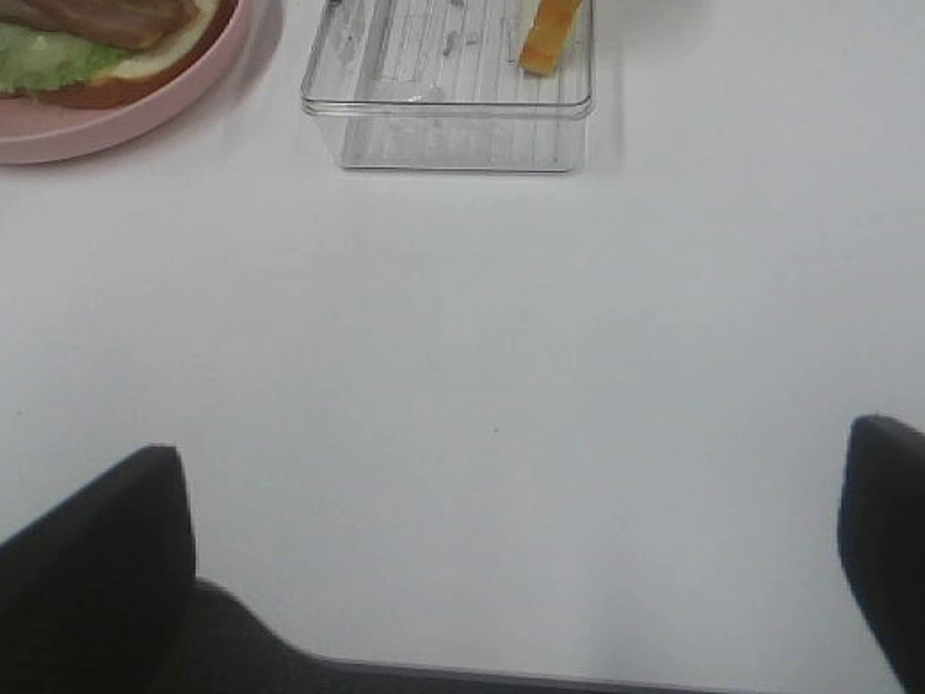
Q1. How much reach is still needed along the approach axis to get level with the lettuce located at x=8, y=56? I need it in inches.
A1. 14 inches

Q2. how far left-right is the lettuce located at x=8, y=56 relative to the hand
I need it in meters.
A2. 0.24 meters left

